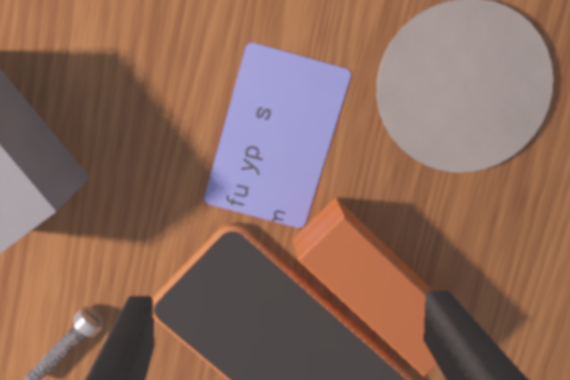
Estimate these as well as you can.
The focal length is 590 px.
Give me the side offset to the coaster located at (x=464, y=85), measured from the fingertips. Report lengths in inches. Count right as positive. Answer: 4.0
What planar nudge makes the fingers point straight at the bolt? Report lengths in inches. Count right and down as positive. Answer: (-4.2, 4.4)
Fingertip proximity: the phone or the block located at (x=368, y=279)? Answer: block
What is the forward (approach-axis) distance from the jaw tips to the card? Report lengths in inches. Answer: 7.0
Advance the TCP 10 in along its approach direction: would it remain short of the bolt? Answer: No.
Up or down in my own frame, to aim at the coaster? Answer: up
